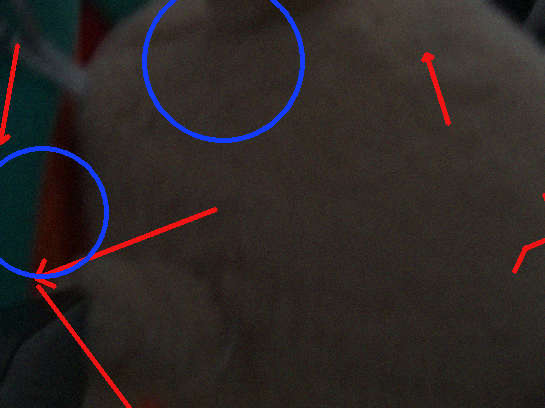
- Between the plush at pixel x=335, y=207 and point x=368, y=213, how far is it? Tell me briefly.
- roughly 0.4 cm
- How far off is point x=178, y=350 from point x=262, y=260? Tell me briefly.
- approx 1.5 cm
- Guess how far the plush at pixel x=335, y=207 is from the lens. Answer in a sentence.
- The camera is 9.4 cm from the plush at pixel x=335, y=207.
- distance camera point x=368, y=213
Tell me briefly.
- Somewhere near 9.4 cm.
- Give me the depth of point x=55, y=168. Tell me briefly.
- 10.7 cm from the camera.
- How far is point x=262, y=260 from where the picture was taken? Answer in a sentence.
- It's 9.4 cm away.
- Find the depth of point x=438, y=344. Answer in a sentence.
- It's roughly 9.2 cm from the lens.
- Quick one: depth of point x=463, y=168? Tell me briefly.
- Somewhere near 9.4 cm.
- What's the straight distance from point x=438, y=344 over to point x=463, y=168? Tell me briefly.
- Looks like 2.1 cm.
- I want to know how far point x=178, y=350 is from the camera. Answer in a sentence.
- The depth is 9.5 cm.
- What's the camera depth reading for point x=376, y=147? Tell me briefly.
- Depth: 9.5 cm.
